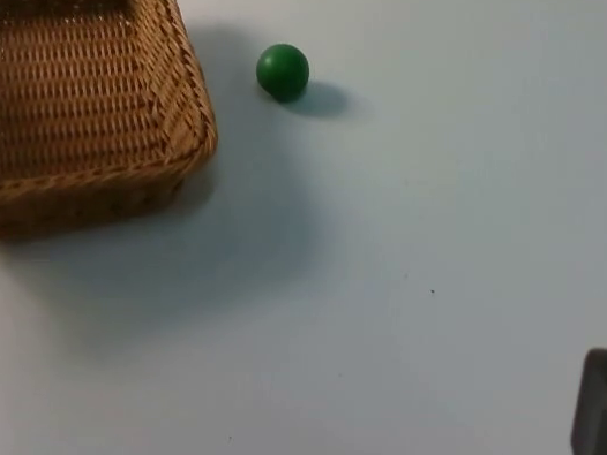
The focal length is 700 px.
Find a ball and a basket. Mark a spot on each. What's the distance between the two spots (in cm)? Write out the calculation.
Ball: at (280, 70), depth ≈ 56.1 cm
Basket: at (88, 84), depth ≈ 57.6 cm
Offset across the image ≈ 15.8 cm
Depth offset = 57.6 - 56.1 = 1.5 cm
Distance = √(offset across the image² + depth offset²) = √(15.8² + 1.5²) = 15.9 cm
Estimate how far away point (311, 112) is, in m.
0.577
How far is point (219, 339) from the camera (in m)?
0.435
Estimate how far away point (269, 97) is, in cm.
58.8
